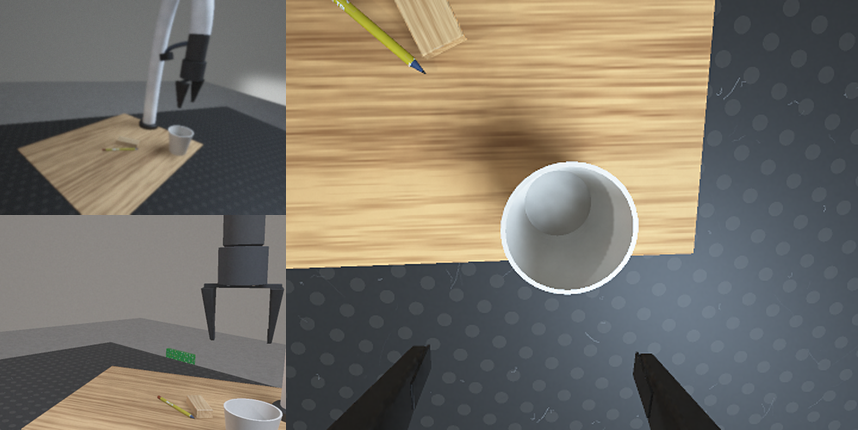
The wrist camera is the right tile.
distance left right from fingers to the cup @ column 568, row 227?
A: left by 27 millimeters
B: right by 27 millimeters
B: right by 27 millimeters
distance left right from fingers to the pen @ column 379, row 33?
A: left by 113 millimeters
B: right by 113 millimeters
A: left by 113 millimeters
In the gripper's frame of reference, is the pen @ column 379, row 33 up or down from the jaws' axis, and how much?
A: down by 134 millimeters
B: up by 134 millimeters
B: up by 134 millimeters
